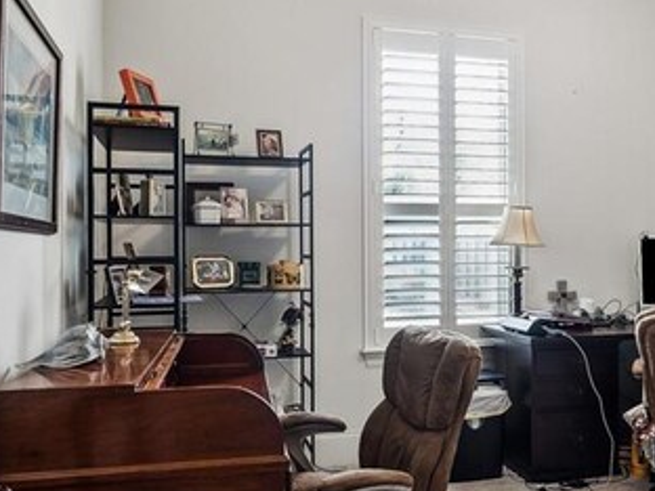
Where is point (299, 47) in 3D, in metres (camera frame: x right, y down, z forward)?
(-0.15, -1.12, 3.72)

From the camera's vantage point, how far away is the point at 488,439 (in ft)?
11.6

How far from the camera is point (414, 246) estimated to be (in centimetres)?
387

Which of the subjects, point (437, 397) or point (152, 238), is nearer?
point (437, 397)

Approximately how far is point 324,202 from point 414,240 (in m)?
0.60

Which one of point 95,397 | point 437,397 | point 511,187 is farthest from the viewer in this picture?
point 511,187

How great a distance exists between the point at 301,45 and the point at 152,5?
0.81 meters

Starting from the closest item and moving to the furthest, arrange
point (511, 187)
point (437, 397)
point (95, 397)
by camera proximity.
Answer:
point (95, 397) → point (437, 397) → point (511, 187)

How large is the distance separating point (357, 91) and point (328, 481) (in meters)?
2.55

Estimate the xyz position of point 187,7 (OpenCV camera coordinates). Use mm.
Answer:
(-741, -1282, 3591)

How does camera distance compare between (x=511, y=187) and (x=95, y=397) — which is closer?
(x=95, y=397)

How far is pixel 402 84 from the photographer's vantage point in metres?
3.85

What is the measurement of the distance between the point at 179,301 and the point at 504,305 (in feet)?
6.96

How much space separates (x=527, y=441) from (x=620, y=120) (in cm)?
219

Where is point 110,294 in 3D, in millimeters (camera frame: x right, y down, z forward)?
(-899, 208, 2789)

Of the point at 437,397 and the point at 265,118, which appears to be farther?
the point at 265,118

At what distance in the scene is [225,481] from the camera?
1395mm

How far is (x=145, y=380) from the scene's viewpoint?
4.95 feet

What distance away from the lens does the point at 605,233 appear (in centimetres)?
413

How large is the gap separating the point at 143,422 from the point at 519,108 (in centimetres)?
333

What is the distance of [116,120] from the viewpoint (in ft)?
9.20

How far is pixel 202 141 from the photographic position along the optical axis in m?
3.43

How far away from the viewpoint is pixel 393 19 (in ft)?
12.6
